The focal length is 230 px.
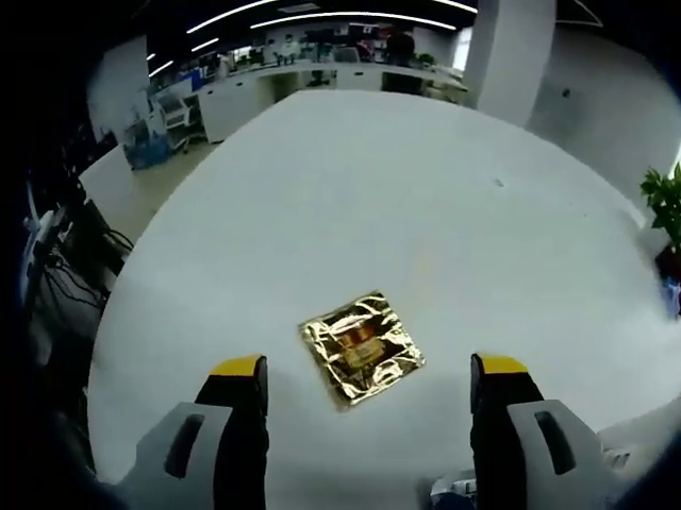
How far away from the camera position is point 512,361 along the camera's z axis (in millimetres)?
83

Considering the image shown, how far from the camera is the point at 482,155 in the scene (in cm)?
33.7

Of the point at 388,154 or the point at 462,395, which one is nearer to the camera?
the point at 462,395

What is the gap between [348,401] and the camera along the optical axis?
116mm

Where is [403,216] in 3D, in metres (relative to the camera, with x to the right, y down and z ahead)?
(0.040, -0.045, 0.214)

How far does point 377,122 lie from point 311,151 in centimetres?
18.0

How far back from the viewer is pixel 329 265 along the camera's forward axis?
176 mm

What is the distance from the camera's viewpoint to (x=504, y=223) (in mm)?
223

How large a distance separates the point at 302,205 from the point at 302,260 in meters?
0.07

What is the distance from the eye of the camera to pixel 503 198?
25.6cm

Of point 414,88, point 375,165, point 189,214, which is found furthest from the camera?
point 414,88

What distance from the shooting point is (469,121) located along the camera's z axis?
48.7cm

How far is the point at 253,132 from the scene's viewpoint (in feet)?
1.15

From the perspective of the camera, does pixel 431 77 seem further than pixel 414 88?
No

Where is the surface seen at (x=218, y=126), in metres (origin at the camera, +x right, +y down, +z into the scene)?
(-1.537, -1.448, 1.711)

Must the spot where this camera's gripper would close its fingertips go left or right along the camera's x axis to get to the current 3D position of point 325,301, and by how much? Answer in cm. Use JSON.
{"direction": "left", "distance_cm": 2.4}

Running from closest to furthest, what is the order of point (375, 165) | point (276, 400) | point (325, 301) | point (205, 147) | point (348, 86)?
point (276, 400)
point (325, 301)
point (375, 165)
point (348, 86)
point (205, 147)

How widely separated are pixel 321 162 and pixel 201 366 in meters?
0.26

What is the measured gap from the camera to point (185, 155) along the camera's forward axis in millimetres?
1772

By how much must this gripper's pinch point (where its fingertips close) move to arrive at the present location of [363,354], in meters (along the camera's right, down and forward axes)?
(0.003, 0.008, 0.010)

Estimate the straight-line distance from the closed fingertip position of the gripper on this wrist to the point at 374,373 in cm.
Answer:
2.1

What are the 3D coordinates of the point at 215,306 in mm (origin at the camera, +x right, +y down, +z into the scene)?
(-115, 34, 146)

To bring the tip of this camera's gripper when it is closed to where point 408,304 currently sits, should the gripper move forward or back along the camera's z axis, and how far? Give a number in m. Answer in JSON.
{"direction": "forward", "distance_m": 0.035}

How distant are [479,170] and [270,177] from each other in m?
0.30

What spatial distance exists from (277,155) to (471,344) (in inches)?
12.89

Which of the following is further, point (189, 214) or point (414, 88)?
point (414, 88)

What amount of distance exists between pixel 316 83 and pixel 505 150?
169.73 inches
